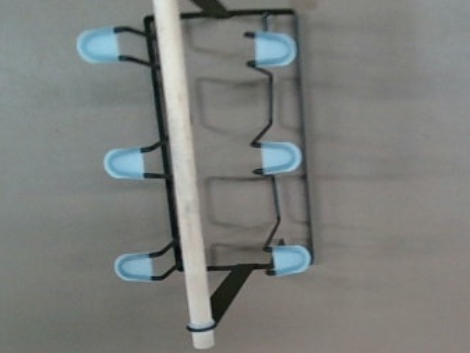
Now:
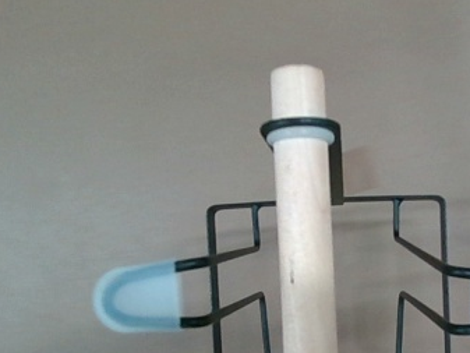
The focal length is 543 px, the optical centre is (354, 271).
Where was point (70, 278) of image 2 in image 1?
[58, 48]
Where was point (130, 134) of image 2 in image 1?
out of view
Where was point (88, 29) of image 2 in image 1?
out of view
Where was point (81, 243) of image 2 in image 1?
[69, 19]
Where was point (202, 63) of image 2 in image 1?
out of view
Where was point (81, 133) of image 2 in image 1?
out of view
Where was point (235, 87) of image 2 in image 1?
out of view
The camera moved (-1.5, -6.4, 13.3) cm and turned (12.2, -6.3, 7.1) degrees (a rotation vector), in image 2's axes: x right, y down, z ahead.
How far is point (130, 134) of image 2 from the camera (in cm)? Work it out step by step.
Same point in image 1: out of view, so can't triangulate
Depth by eye ≈ 37.9 cm
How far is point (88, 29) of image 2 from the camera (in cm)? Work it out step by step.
Same point in image 1: out of view, so can't triangulate
Depth by eye ≈ 37.7 cm
